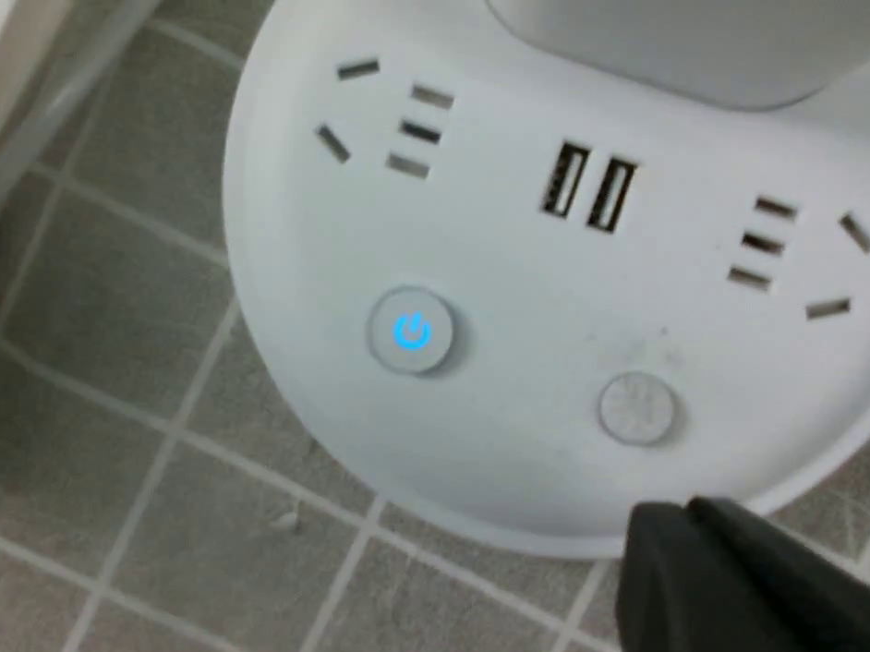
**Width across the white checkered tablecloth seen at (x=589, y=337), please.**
No white checkered tablecloth in view, so I can't say.

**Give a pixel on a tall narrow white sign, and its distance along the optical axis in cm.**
I'd need a view that shows the tall narrow white sign, and this one doesn't.

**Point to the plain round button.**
(x=637, y=408)

